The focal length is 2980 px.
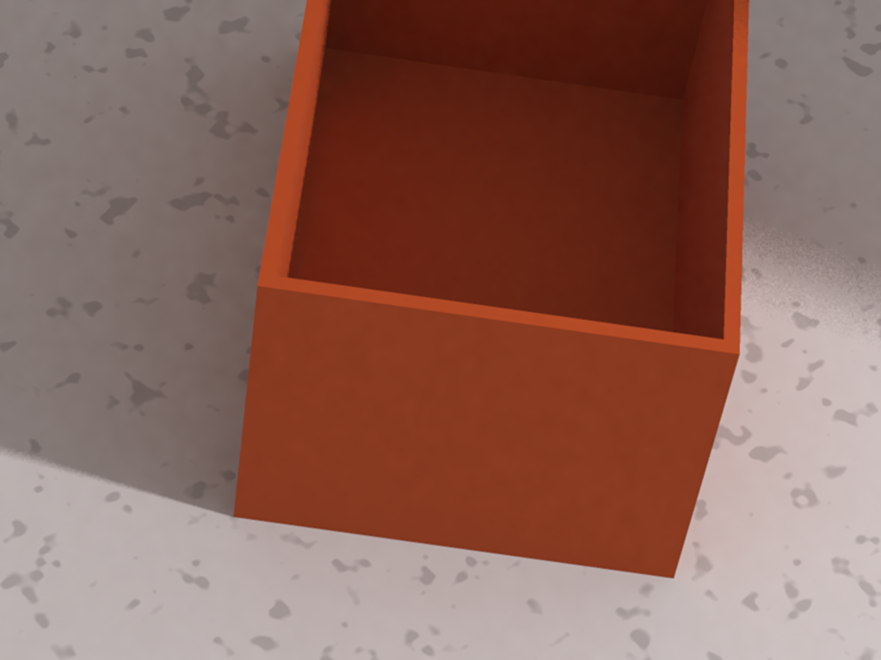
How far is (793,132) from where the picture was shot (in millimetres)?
798

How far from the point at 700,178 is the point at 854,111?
9.6 cm

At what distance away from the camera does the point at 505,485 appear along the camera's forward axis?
675 millimetres

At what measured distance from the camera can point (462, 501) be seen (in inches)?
26.78

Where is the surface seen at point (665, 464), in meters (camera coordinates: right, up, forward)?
(0.050, -0.030, 0.664)

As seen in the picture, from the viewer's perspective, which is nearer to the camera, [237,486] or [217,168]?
[237,486]

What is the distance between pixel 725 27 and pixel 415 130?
0.321 feet

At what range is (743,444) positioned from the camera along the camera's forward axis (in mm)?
724

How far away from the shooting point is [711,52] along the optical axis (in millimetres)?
741

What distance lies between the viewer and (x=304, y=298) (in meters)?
0.63

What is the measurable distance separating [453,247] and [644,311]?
0.167 feet

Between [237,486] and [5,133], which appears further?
[5,133]

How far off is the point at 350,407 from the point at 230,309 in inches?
3.32

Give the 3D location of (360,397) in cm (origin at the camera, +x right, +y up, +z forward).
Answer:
(-1.8, -1.5, 65.6)

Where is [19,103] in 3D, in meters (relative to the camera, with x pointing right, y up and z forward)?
(-0.109, 0.059, 0.772)

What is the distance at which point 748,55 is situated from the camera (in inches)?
32.11

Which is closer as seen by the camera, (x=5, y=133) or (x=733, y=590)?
(x=733, y=590)

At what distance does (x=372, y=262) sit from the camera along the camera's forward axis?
745 mm

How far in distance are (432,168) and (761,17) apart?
0.383 feet

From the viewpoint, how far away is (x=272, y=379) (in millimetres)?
654

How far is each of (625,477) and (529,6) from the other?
16.0 cm
